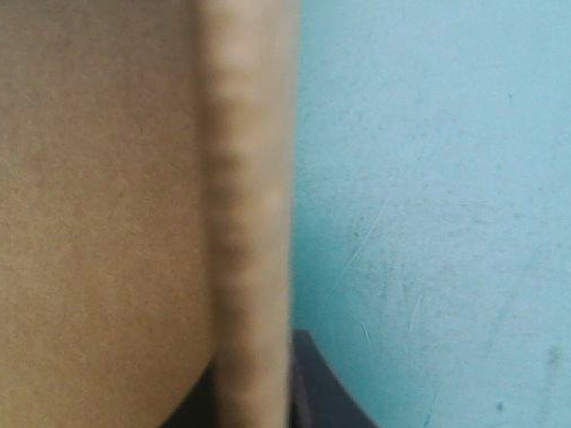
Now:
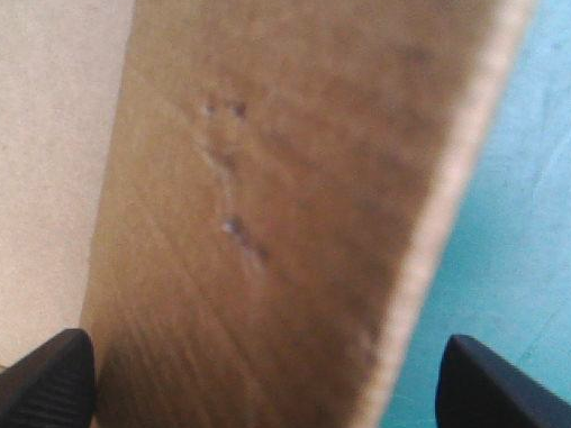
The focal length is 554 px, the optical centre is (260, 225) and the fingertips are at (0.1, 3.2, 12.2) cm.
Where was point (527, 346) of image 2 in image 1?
[427, 411]
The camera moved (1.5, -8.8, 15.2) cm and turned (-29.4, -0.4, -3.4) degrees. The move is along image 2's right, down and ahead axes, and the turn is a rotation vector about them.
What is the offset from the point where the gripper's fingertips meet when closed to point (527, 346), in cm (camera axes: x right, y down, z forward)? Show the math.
Match in image 1: (427, 411)
Lens distortion: small
Without the rotation = (427, 411) rotated by (29.4, 0.4, 3.4) degrees = (422, 129)
Parallax in y = 129 − 346 = -217 px
Pixels from centre = 129 − 225 = -96 px
Depth = (focal length × move down − pixels from centre × move ahead) / parallax = (554 × (-8.8) − (-96) × 15.2) / (-217) = (-4875.2 − (-1459.2)) / (-217) = -3416 / (-217) = 15.7 cm
Right of the camera = (x − centre x) × depth / focal length = (527 − 260) × 15.7 / 554 = 7.6 cm
Down from the camera = (y − centre y) × depth / focal length = (346 − 225) × 15.7 / 554 = 3.4 cm
Offset = (right, down, depth) − fingertips = (7.6, 3.4, 15.7) − (0.1, 3.2, 12.2) = (7.5, 0.2, 3.5) cm
Between the fingers? no
